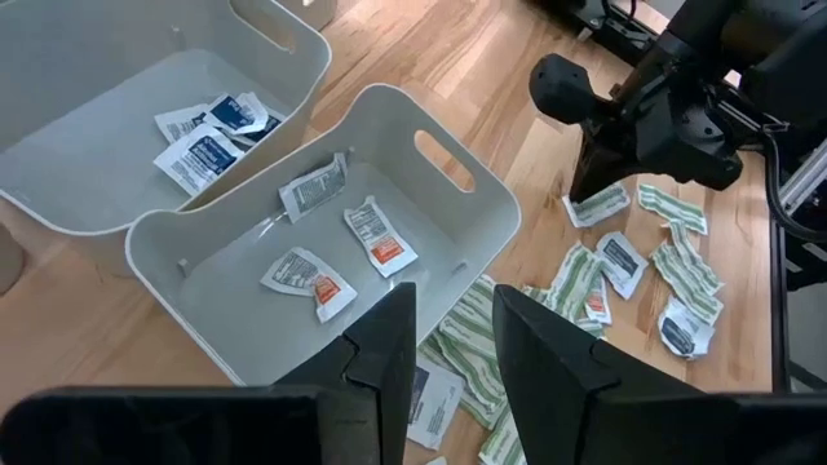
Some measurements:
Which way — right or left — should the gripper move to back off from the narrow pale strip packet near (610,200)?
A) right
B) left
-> B
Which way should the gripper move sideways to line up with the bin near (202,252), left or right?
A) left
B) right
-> A
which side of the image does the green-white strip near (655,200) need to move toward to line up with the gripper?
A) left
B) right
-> A
